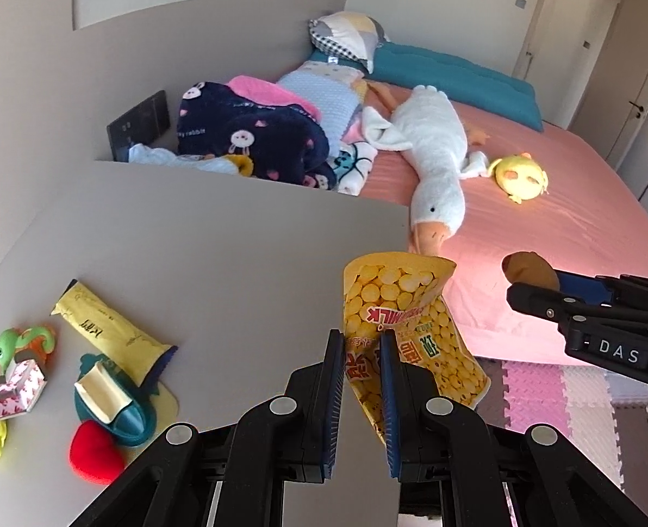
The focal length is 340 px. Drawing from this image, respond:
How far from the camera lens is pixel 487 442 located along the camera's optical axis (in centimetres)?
5.8

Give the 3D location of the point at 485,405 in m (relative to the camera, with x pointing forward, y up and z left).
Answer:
(0.964, -0.484, -0.534)

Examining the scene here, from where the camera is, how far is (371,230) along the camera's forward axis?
372 millimetres

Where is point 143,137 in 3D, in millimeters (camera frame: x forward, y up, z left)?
(544, 236, 350)

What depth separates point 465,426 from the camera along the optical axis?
0.213ft

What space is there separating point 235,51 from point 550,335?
133.0cm

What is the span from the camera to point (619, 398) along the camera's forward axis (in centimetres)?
94.9

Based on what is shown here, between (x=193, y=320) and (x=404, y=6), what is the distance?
289.9 cm

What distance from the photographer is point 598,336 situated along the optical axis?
10.9 cm

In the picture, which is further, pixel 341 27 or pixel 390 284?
pixel 341 27

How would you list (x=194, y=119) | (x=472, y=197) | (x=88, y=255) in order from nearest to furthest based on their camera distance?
(x=88, y=255), (x=194, y=119), (x=472, y=197)

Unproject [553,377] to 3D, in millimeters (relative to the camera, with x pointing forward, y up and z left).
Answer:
(1037, -450, -884)

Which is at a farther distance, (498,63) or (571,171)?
(498,63)

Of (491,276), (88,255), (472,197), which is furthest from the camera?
(472,197)

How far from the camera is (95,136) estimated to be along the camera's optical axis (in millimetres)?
422

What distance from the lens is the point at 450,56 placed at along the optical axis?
166.7 centimetres

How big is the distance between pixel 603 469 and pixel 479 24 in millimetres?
3100

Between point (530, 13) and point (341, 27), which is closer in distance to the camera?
point (341, 27)

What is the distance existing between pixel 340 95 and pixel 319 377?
105.3 cm

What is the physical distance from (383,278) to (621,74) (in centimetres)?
341.5

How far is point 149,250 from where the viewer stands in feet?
1.057

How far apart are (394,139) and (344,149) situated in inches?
9.00

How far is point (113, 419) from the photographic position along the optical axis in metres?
0.185
